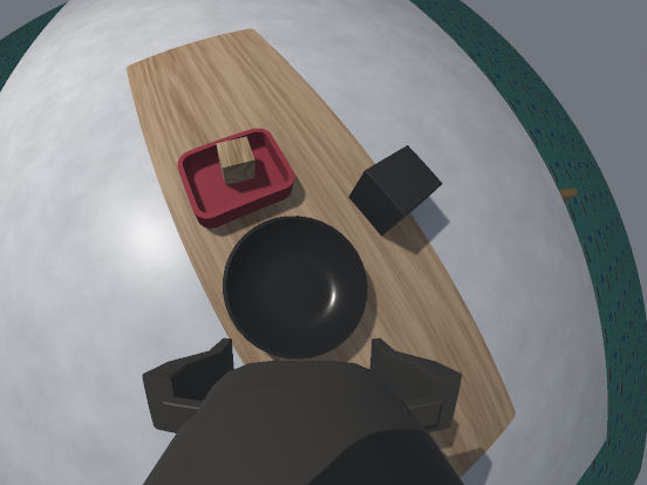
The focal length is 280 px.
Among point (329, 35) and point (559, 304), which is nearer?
point (559, 304)

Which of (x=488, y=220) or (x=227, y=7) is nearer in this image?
(x=488, y=220)

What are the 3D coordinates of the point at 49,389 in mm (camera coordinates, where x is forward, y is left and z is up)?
(144, 263, -141)

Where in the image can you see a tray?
(222, 193)

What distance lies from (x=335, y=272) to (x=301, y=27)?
44.4 centimetres

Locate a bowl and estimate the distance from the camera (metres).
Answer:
(294, 287), 0.233 metres

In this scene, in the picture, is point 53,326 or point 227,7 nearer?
point 53,326

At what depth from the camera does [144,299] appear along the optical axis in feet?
0.67

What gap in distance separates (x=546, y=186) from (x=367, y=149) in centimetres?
38.3

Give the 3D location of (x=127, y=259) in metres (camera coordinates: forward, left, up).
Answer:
(0.210, 0.181, -0.014)

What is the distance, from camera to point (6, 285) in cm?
15.8

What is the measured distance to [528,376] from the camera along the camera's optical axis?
26.1 cm

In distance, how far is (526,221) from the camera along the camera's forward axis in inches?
13.62

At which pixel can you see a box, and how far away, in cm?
(393,189), 23.4 cm

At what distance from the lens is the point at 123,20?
1.107 ft

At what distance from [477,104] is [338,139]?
333mm

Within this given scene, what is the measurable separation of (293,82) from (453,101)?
27.7 cm

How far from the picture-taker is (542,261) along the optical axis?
329 millimetres

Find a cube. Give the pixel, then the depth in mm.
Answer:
(236, 159), 231 mm

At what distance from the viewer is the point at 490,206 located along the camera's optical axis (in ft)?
1.09

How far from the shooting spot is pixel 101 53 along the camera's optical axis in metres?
0.29
